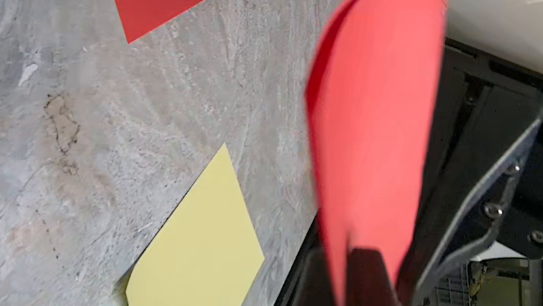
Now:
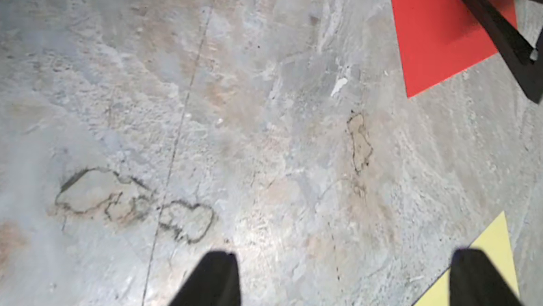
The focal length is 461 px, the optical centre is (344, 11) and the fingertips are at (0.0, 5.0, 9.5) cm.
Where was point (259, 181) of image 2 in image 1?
out of view
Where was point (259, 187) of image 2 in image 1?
out of view
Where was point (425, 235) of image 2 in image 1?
[149, 186]
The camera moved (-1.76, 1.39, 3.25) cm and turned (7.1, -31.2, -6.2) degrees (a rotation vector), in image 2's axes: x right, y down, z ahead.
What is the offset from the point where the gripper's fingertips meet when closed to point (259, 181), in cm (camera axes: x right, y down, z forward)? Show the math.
Same point in image 1: out of view, so can't triangulate
Estimated depth ~ 19.8 cm
Right of the camera ~ -3.6 cm
Down from the camera ~ 6.8 cm
Offset = (right, down, depth) - fingertips = (-3.6, 6.8, 19.8) - (0.0, 5.0, 9.5) = (-3.6, 1.8, 10.3) cm
If I closed now, would that point be between the fingertips? no
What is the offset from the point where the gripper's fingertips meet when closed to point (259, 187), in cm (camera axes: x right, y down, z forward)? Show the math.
Same point in image 1: out of view, so can't triangulate
Estimated depth ~ 19.7 cm
Right of the camera ~ -3.6 cm
Down from the camera ~ 7.0 cm
Offset = (right, down, depth) - fingertips = (-3.6, 7.0, 19.7) - (0.0, 5.0, 9.5) = (-3.6, 2.0, 10.2) cm
If I closed now, would that point be between the fingertips? no
